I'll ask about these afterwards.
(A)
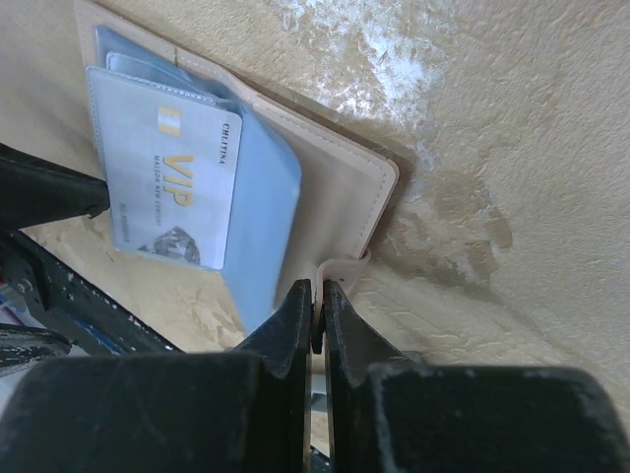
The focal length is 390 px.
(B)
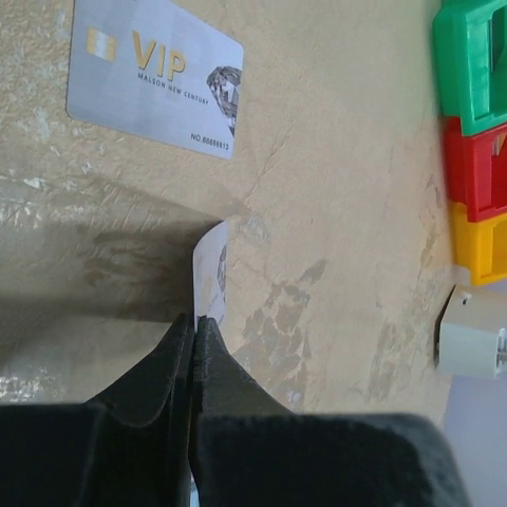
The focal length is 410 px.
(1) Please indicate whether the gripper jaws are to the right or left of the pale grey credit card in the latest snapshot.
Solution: right
